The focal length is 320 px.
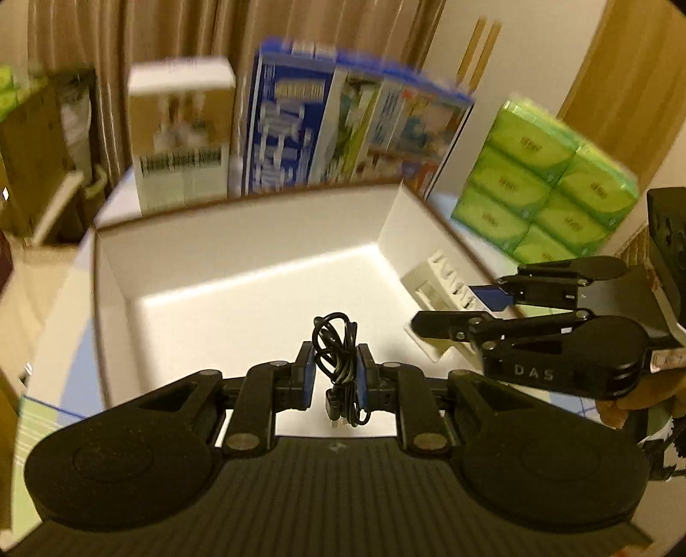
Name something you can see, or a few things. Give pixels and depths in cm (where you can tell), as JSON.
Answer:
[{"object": "open white box", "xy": [240, 240], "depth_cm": 31.7}, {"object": "blue printed carton", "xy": [343, 116], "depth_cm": 36.0}, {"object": "coiled black cable", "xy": [339, 364]}, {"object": "white strip", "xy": [437, 287], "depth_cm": 20.0}]

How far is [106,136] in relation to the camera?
106.8 centimetres

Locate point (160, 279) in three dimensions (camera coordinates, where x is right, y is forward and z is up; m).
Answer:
(-0.184, 0.297, -0.008)

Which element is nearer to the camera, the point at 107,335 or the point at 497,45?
the point at 107,335

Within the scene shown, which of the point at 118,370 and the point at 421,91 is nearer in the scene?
the point at 118,370

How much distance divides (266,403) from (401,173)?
412 millimetres

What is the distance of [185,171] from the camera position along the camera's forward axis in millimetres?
369

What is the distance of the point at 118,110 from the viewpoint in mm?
1008

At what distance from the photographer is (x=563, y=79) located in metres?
0.428

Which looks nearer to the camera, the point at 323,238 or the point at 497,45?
the point at 323,238

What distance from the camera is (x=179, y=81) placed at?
288 mm

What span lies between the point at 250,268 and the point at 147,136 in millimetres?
207

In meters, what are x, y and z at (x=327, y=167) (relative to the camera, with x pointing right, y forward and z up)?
(-0.013, 0.419, 0.142)

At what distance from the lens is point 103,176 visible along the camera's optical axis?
114.5 cm

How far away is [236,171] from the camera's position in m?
0.443

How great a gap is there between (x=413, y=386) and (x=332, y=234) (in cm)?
31.0

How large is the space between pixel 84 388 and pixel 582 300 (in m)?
0.416

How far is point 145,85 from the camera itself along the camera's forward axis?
0.267m
